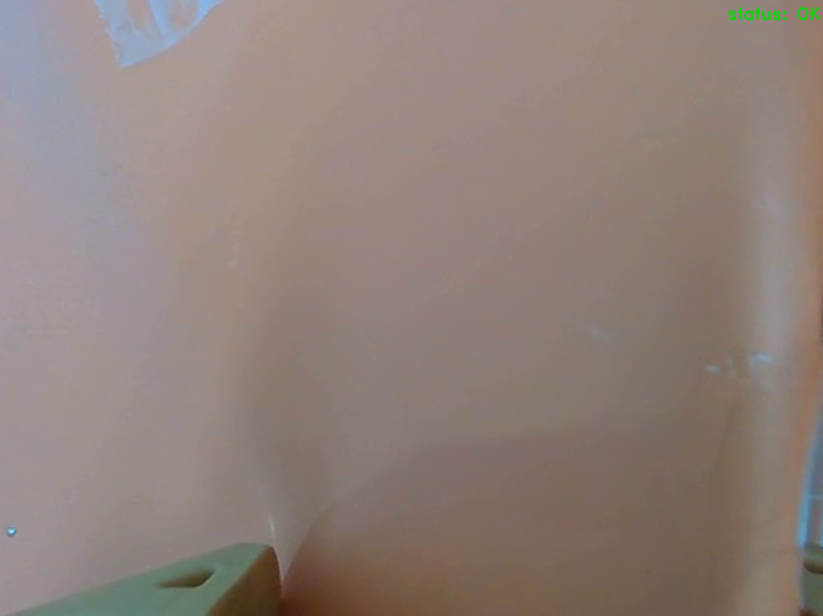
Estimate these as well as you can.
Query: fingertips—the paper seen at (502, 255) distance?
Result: 4.4 centimetres
